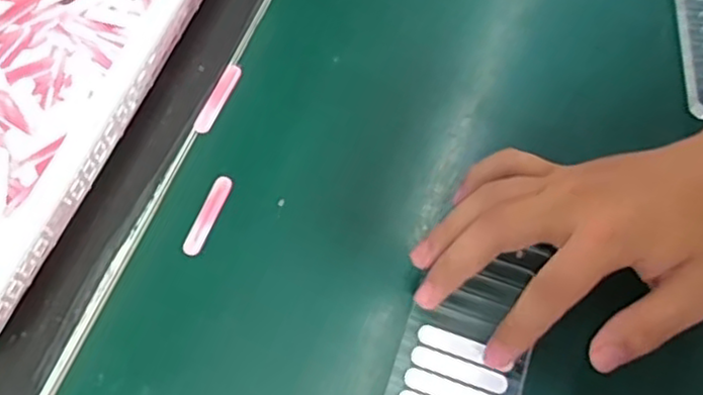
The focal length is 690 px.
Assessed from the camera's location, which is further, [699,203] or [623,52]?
[623,52]

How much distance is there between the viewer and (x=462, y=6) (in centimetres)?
47.1

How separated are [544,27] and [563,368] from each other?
0.748 ft

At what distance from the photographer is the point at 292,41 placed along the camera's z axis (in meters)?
0.46

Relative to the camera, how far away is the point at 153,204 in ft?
1.37

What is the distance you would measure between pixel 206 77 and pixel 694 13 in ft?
1.06

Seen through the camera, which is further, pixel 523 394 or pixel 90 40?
pixel 90 40

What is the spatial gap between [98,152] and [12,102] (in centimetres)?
7.3

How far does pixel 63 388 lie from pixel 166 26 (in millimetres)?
224

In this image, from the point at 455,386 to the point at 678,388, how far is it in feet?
0.38

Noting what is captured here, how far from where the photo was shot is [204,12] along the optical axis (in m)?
0.47

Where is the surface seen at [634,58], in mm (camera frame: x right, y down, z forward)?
(190, -94, 465)

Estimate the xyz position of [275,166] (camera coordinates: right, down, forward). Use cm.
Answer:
(-4.6, -1.9, 42.3)

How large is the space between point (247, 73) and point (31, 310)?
0.630 ft

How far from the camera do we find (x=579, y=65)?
0.46 m

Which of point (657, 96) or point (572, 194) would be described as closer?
point (572, 194)

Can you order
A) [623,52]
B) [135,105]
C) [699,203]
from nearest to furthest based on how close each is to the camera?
[699,203] → [135,105] → [623,52]

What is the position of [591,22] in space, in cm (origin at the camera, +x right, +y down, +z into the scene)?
(16.4, -12.0, 47.3)

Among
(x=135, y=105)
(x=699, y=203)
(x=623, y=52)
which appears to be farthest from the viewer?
(x=623, y=52)

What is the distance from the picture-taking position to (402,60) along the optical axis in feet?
1.47

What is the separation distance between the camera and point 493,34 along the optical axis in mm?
466

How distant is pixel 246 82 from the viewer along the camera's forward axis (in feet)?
1.46

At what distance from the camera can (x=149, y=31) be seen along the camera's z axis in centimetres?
44.3
